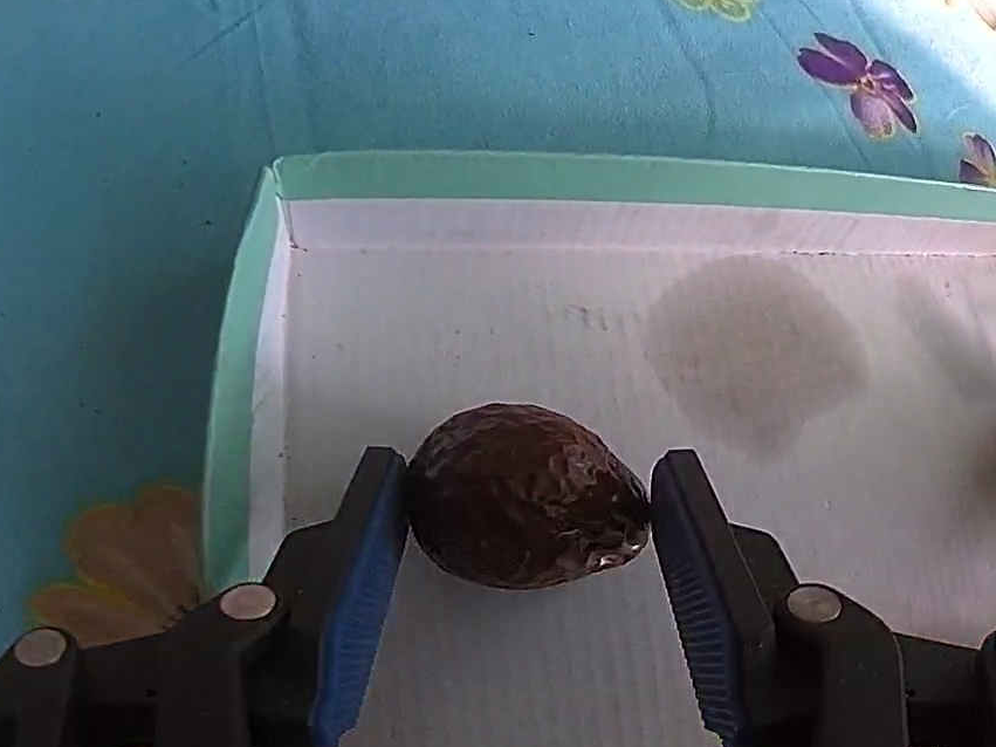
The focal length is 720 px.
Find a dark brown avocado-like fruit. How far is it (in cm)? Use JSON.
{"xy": [509, 512], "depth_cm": 10.6}
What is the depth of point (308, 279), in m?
0.151
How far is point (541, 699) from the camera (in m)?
0.121
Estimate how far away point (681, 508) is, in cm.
9.6
